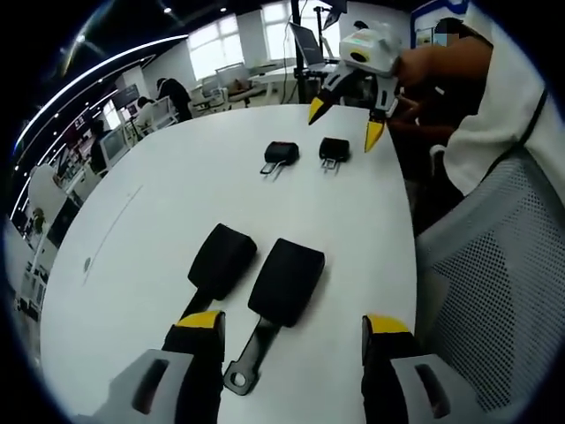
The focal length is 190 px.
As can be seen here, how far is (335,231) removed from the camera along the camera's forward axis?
0.21m

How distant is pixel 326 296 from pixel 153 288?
0.704ft

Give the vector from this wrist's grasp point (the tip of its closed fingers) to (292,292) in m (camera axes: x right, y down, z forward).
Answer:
(-0.001, -0.002, 0.033)

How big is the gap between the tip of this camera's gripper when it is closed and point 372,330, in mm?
53

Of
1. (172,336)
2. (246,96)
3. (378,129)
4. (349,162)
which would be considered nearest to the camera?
(172,336)

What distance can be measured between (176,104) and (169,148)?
2694 mm

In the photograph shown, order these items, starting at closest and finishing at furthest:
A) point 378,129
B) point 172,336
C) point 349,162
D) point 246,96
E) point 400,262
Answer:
point 172,336 < point 400,262 < point 378,129 < point 349,162 < point 246,96

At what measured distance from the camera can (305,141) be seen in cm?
35.1

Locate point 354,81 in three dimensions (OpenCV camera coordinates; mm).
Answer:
(102, -227, 221)

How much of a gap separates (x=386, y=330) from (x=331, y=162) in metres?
0.27

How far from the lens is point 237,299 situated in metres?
0.17

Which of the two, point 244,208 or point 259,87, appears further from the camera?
point 259,87

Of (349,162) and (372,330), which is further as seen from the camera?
(349,162)

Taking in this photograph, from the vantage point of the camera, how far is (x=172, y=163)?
38.1cm

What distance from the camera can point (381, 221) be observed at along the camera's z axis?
0.21 meters

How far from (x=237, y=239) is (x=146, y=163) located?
50.9 centimetres

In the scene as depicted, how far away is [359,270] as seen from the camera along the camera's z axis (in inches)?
7.11

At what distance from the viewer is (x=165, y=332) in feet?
0.50

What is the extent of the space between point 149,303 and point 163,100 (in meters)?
2.94

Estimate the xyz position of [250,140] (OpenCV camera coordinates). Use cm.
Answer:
(-8.9, -18.9, 38.3)

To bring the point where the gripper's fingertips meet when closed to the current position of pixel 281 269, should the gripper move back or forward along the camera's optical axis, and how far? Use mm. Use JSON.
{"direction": "forward", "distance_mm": 46}

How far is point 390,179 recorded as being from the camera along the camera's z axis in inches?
10.28

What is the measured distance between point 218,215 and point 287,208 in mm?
97

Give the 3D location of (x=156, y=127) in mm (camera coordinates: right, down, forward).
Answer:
(-1830, -1329, 1831)

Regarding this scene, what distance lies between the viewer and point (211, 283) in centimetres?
16.3

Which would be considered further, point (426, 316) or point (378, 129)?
point (378, 129)

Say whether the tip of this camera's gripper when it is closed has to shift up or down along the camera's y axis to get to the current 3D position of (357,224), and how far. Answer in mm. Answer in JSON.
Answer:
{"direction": "up", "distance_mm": 58}
